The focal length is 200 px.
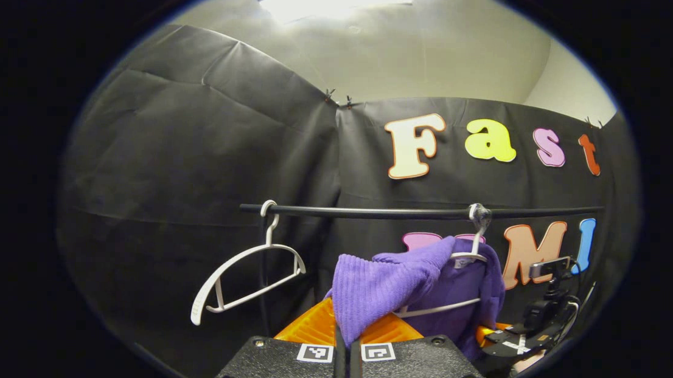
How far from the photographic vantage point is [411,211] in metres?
0.270

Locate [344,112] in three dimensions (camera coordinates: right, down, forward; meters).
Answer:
(0.041, -0.503, 1.048)

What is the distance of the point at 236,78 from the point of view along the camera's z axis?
0.481 metres

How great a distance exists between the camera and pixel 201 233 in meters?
0.349

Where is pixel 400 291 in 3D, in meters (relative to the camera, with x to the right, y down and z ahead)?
(0.042, 0.077, 0.108)

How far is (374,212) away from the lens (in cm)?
28.3

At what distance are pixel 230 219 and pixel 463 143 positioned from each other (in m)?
0.860

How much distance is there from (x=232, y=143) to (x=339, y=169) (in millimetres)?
534

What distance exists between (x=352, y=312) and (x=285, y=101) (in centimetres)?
79.0

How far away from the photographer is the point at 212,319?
1.062ft

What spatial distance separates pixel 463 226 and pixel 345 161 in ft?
1.998

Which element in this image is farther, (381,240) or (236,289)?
(381,240)

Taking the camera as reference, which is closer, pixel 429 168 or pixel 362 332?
pixel 362 332

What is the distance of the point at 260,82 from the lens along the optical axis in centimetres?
57.5

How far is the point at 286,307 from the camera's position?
58.6 centimetres

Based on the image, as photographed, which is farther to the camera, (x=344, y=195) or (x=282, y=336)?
(x=344, y=195)

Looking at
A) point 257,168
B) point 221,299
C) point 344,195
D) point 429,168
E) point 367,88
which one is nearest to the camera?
point 221,299

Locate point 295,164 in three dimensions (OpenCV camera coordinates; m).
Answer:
(-0.147, -0.101, 0.680)

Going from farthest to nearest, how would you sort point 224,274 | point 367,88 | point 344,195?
1. point 367,88
2. point 344,195
3. point 224,274

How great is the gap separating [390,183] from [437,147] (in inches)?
10.43

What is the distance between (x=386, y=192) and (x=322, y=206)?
26.0cm

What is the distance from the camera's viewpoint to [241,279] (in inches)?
16.40

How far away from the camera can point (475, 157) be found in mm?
610
